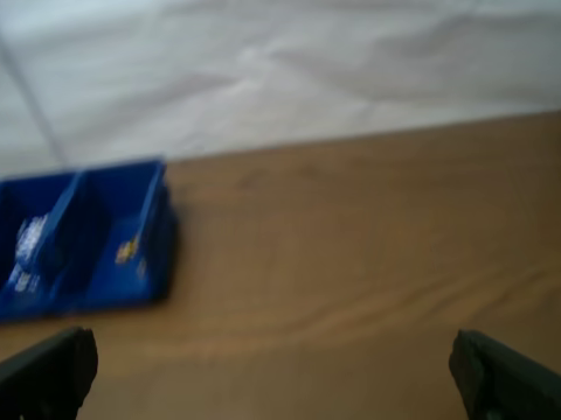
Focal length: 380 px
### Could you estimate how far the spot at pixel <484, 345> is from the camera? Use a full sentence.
The range from the camera to the spot at pixel <484, 345> is 9 cm.

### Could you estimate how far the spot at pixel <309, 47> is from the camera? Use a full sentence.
The range from the camera to the spot at pixel <309, 47> is 48 cm.

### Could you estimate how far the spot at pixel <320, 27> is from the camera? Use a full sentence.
The range from the camera to the spot at pixel <320, 27> is 47 cm.

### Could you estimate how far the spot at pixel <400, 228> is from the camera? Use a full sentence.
The range from the camera to the spot at pixel <400, 228> is 43 cm.

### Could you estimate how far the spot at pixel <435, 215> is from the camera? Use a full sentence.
The range from the camera to the spot at pixel <435, 215> is 44 cm.

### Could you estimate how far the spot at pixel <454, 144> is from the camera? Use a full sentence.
The range from the camera to the spot at pixel <454, 144> is 55 cm.

